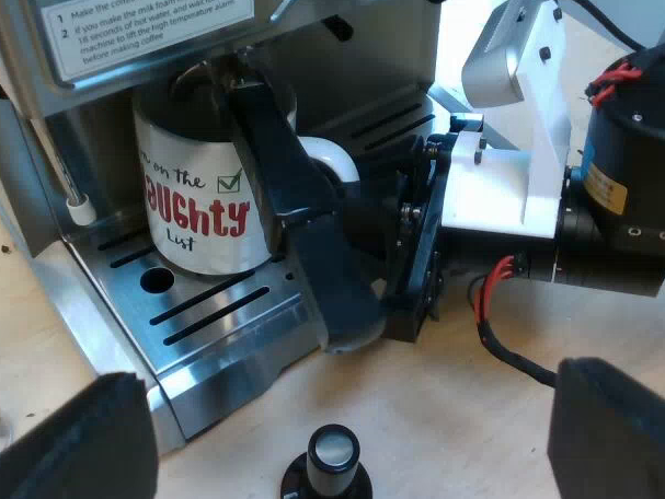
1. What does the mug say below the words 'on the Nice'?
It says 'Naughty', not 'Nice'.
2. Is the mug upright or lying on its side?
Upright.
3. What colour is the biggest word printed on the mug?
Red.
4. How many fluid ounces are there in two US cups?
Two US cups equal 16 US fluid ounces.
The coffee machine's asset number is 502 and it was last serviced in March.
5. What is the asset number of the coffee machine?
502.
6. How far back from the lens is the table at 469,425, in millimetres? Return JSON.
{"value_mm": 394}
